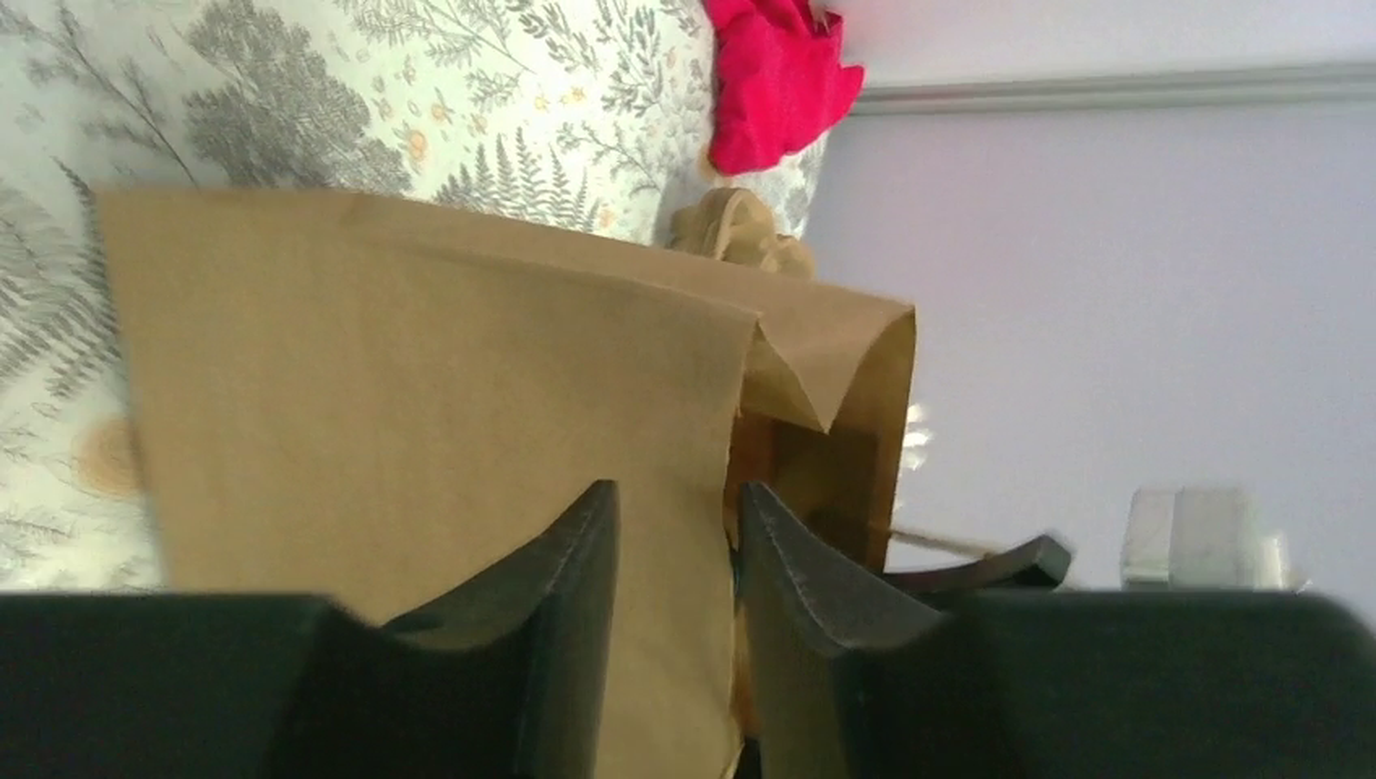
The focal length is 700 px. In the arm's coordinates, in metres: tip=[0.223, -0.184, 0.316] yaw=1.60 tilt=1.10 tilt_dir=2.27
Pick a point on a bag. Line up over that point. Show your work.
Bag: at (412, 364)
Going straight down, the gripper lands at: (129, 334)
Offset right in the picture ≈ 0.023 m
Offset up in the picture ≈ 0.004 m
Picture right, in the arm's axes = (cos(yaw), sin(yaw)) = (cos(1.60), sin(1.60)) = (-0.029, 1.000)
Picture up, in the arm's axes = (-sin(yaw), cos(yaw)) = (-1.000, -0.029)
Move = offset right · picture right + offset up · picture up = 0.023 · (-0.029, 1.000) + 0.004 · (-1.000, -0.029) = (-0.005, 0.023) m
Target = tip + move = (0.223, -0.184) + (-0.005, 0.023) = (0.218, -0.161) m
Length of the move = √((-0.005)² + 0.023²) = 0.024 m
Lined up already (within 0.02 m)? 0.024 ≥ 0.02, so no
